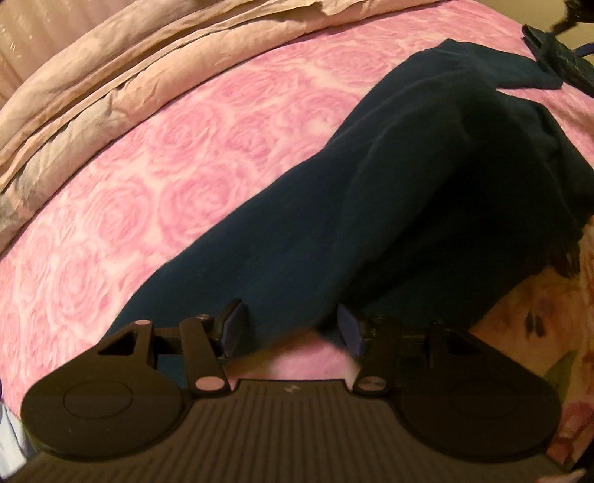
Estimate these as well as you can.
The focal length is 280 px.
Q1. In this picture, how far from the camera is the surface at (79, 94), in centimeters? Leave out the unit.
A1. 31

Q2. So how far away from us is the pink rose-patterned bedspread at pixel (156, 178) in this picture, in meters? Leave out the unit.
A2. 0.32

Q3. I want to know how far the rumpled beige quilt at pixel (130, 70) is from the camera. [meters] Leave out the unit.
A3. 0.33

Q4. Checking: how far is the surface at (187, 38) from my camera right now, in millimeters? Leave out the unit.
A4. 344

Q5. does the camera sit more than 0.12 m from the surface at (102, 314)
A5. yes

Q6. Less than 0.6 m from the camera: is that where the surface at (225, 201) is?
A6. yes

